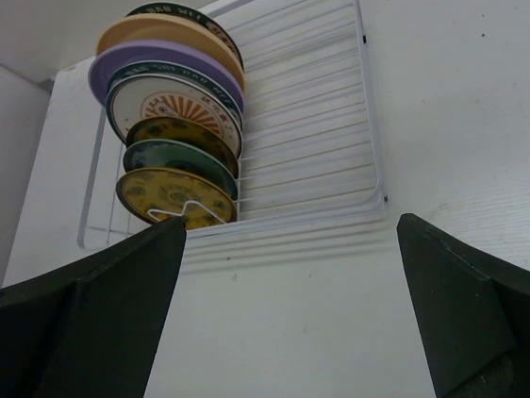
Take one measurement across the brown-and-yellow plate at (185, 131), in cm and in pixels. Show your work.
Actual size ≈ 13.0 cm
Edges: (133, 126), (234, 155)
Apparent size = √((234 - 133)² + (155 - 126)²) = 105 px
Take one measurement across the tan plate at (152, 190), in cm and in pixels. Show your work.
Actual size ≈ 14.8 cm
Edges: (116, 188), (235, 208)
Apparent size = √((235 - 116)² + (208 - 188)²) = 121 px
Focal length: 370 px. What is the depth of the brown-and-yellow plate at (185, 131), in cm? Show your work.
Distance from the camera = focal length · actual size / apparent size = 370 · 13.0 / 105 = 45.8 cm
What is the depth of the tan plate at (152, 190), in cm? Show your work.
Distance from the camera = focal length · actual size / apparent size = 370 · 14.8 / 121 = 45.3 cm
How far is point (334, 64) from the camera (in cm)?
52.9
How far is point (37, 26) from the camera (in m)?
0.76
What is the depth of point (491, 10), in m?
0.45
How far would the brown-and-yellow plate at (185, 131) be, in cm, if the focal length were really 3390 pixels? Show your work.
Distance from the camera = focal length · actual size / apparent size = 3390 · 13.0 / 105 = 419.7 cm
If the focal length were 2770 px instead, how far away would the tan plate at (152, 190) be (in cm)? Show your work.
Distance from the camera = focal length · actual size / apparent size = 2770 · 14.8 / 121 = 338.8 cm
